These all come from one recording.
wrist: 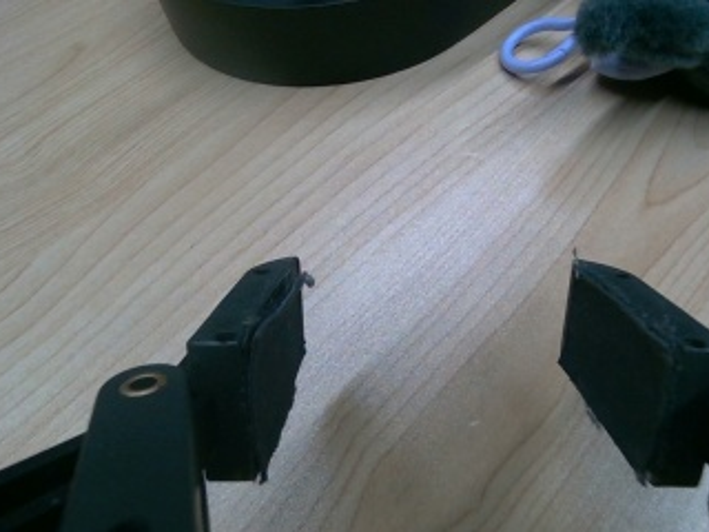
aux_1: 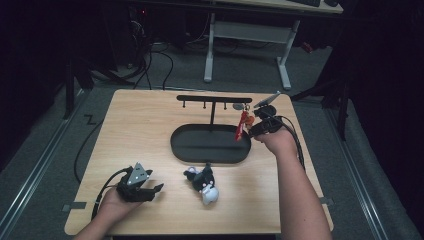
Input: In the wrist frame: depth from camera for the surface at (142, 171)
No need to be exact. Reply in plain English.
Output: That's 7 in.
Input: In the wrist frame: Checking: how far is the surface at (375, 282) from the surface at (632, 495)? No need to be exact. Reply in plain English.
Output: Around 3 in.
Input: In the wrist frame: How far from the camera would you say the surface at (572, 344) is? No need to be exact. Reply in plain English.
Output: Roughly 4 in from the viewpoint.
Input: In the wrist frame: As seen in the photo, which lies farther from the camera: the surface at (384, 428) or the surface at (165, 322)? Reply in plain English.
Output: Farther: the surface at (165, 322)
